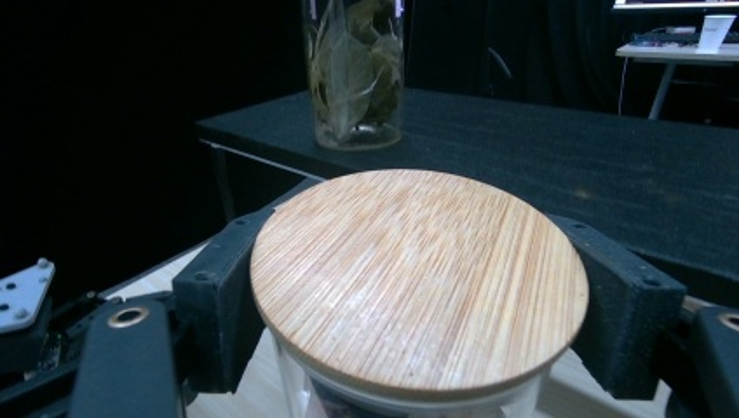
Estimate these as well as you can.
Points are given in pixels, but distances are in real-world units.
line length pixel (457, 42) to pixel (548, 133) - 1501 millimetres
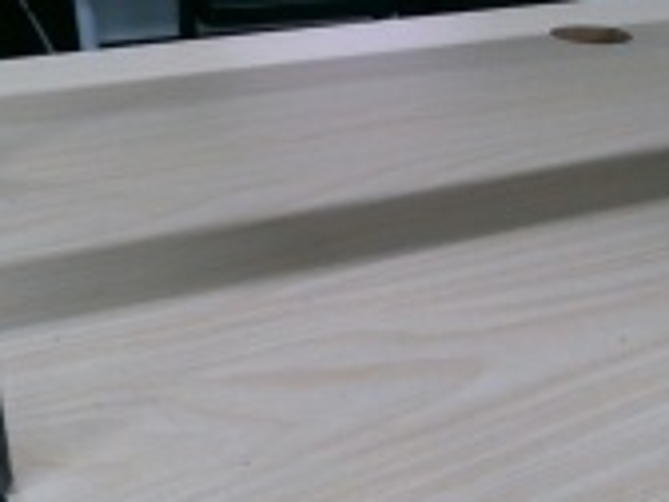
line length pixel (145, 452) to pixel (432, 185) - 175 millimetres
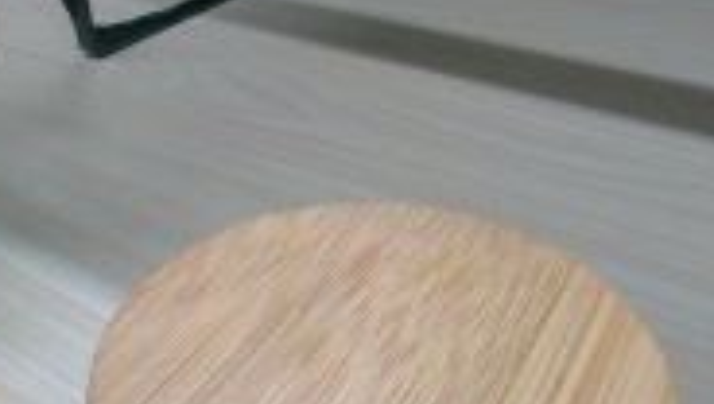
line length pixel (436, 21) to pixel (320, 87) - 91 millimetres
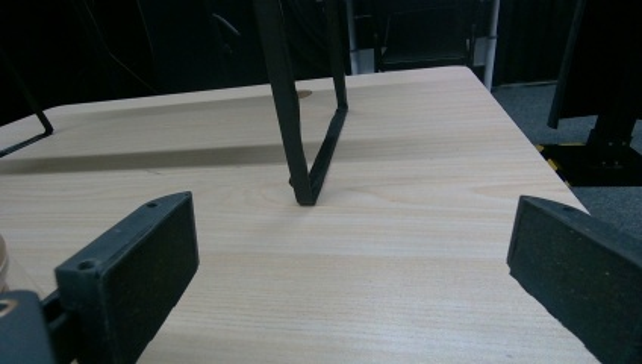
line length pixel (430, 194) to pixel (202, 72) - 1757 millimetres
